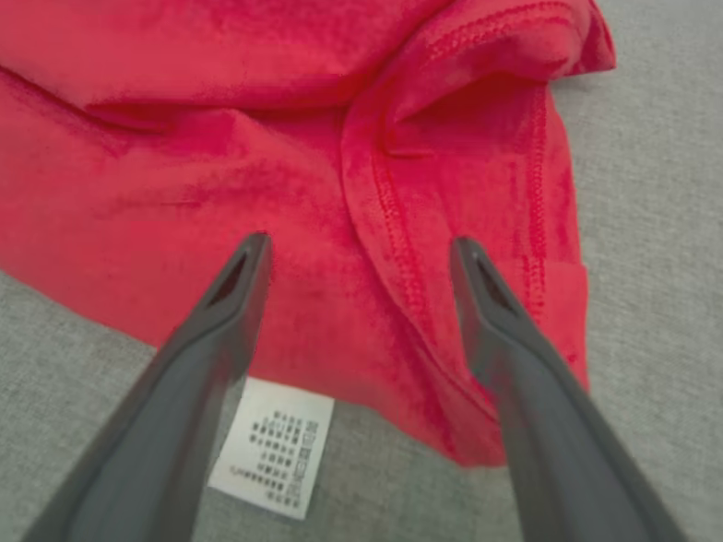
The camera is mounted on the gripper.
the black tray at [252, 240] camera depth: No black tray visible.
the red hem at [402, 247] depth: 13.5 cm.
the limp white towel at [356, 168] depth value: No limp white towel visible.
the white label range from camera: 11.7 cm.
